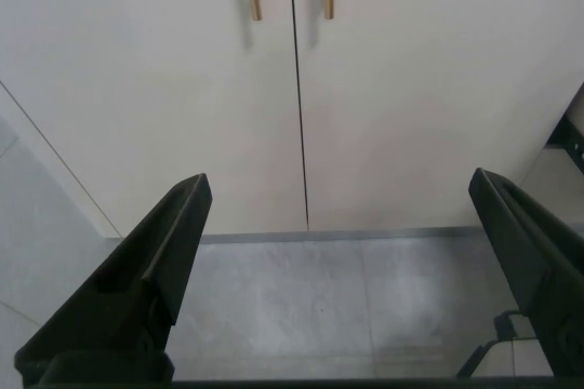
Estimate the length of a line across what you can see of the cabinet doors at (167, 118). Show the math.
Physical span ~ 39.4 cm
Edges: (29, 118), (299, 118)
Apparent span = 299 - 29 = 270 px
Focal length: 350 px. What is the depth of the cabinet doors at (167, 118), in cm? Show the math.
Depth = focal length * physical span / apparent span = 350 * 39.4 / 270 = 51.1 cm
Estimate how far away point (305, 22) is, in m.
0.42
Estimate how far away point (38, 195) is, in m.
0.57
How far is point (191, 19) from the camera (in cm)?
41.4
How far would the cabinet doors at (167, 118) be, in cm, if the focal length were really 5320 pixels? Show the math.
Depth = focal length * physical span / apparent span = 5320 * 39.4 / 270 = 776.3 cm
